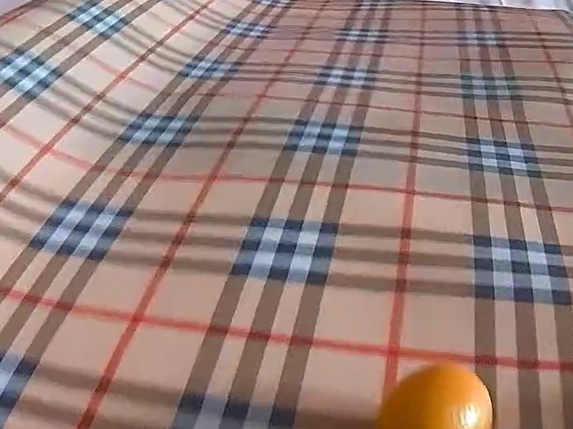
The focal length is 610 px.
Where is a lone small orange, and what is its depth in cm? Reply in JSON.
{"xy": [436, 422], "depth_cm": 16.4}
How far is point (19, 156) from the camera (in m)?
0.28
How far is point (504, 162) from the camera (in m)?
0.31
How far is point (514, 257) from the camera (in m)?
0.25
